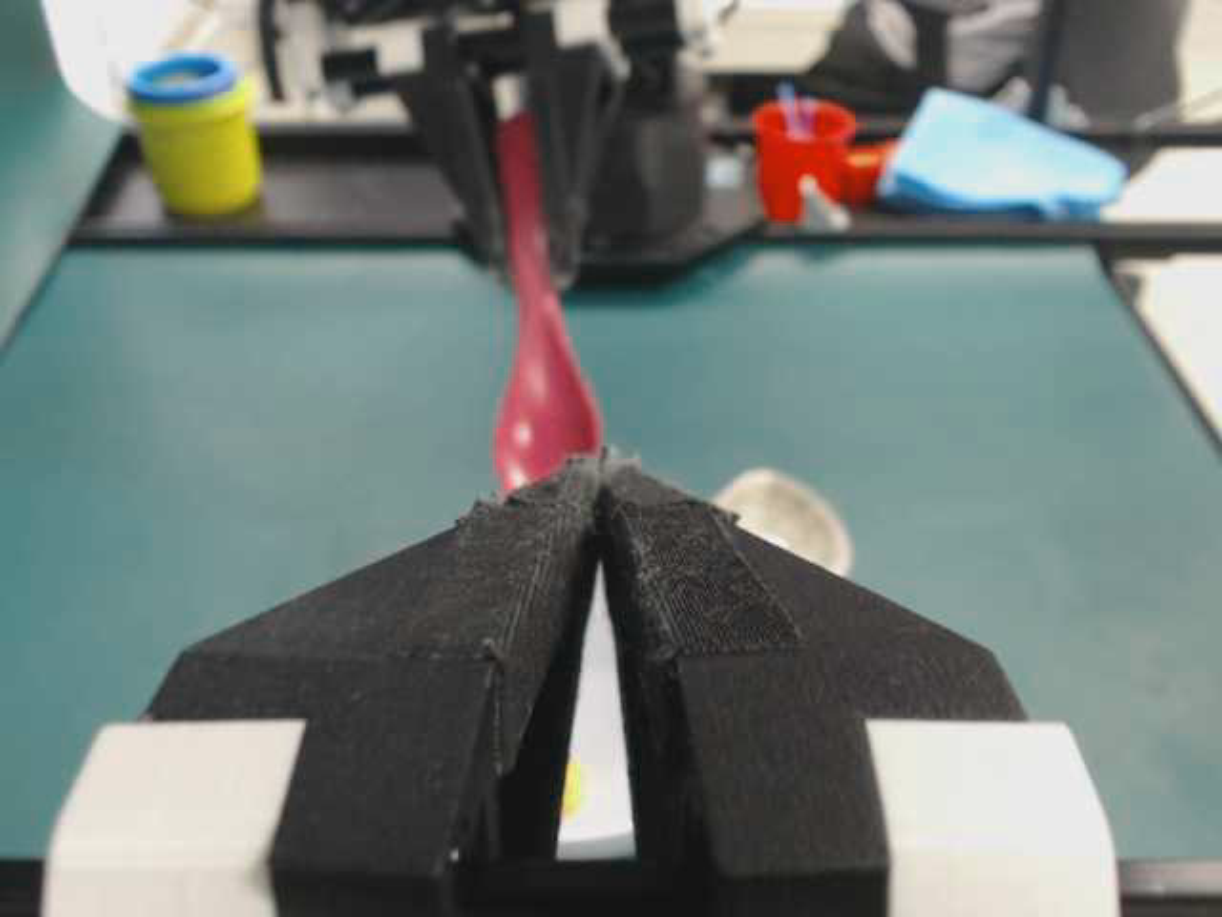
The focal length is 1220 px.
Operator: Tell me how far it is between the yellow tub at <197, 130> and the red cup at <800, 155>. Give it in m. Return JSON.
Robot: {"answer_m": 0.39}
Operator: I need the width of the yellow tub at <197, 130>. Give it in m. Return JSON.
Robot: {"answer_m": 0.07}
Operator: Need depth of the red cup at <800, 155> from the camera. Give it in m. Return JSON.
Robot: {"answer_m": 0.81}
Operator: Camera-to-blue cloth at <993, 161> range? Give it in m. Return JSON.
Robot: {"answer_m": 0.86}
